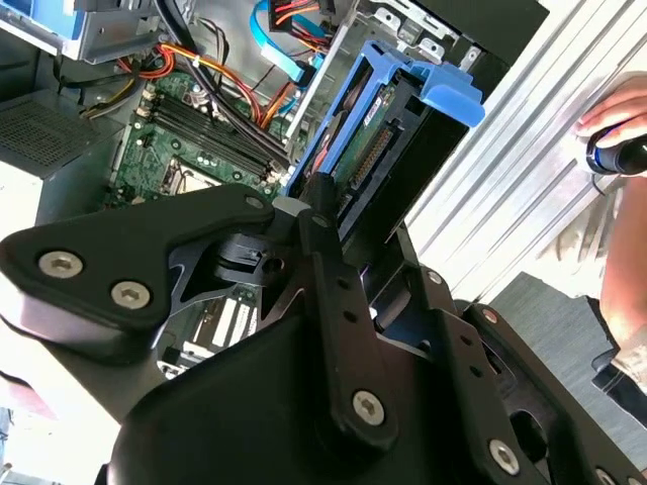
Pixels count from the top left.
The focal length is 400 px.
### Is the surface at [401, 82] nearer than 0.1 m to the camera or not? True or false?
False.

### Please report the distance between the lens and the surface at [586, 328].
1.713 m.

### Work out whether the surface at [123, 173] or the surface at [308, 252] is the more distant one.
The surface at [123, 173].

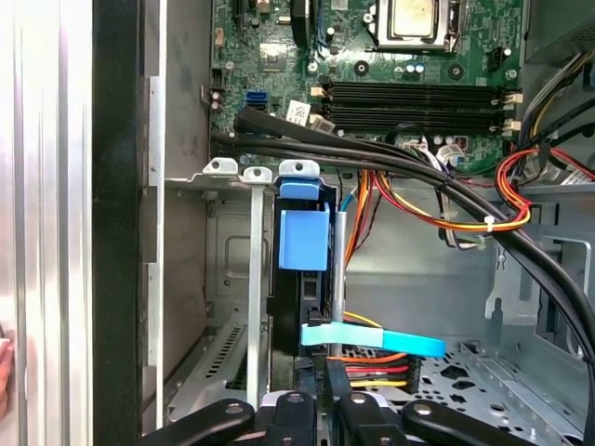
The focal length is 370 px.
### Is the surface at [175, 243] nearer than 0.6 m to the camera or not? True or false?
True.

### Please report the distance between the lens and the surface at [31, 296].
0.328 m.

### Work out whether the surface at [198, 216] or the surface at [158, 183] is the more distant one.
The surface at [198, 216].

